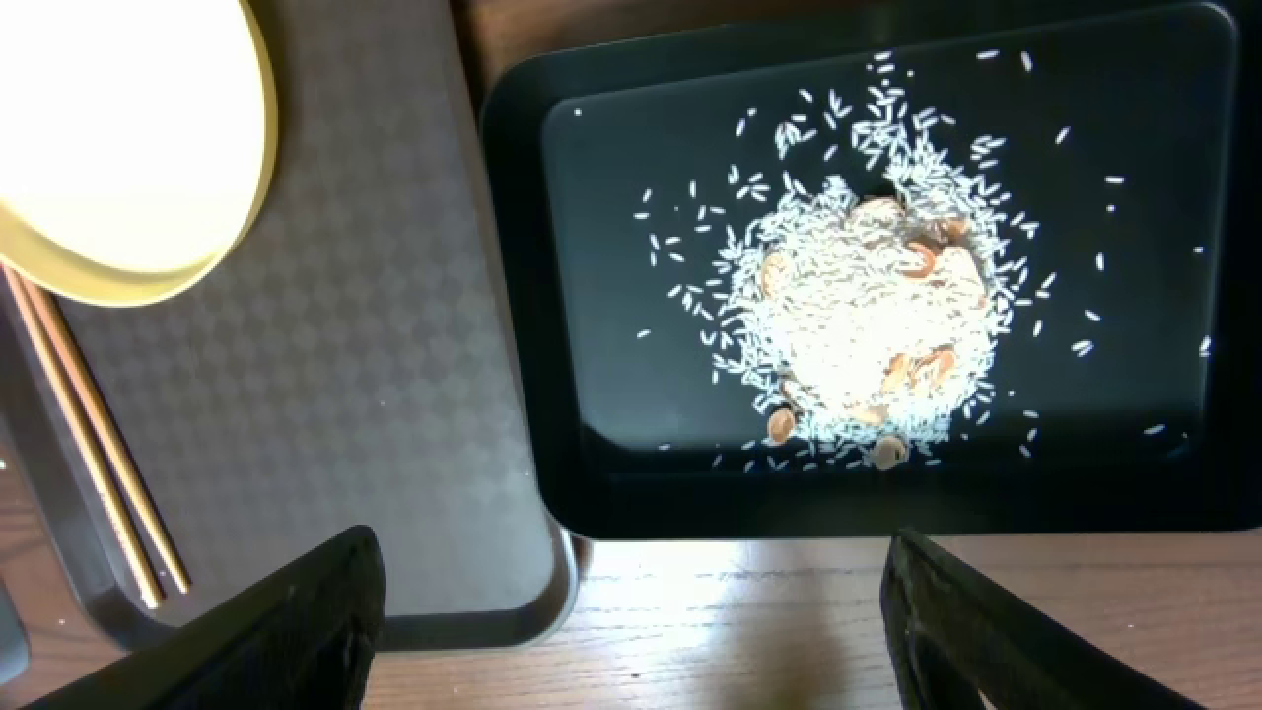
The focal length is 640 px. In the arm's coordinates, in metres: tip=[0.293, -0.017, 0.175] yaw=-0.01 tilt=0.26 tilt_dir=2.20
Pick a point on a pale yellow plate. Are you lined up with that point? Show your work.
Pale yellow plate: at (139, 89)
Spot straight below the gripper: (697, 341)
Error right in the image ≈ -0.249 m
Error up in the image ≈ 0.107 m
Image right, in the arm's axes = (cos(yaw), sin(yaw)) = (cos(-0.01), sin(-0.01)) = (1.000, -0.010)
Image up, in the arm's axes = (-sin(yaw), cos(yaw)) = (0.010, 1.000)
Move = error right × image right + error up × image up = -0.249 × (1.000, -0.010) + 0.107 × (0.010, 1.000) = (-0.248, 0.109) m
Target = tip + move = (0.293, -0.017) + (-0.248, 0.109) = (0.045, 0.092) m
Distance to move = √((-0.248)² + 0.109²) = 0.271 m
Lined up (within 0.02 m)? 0.271 ≥ 0.02, so no
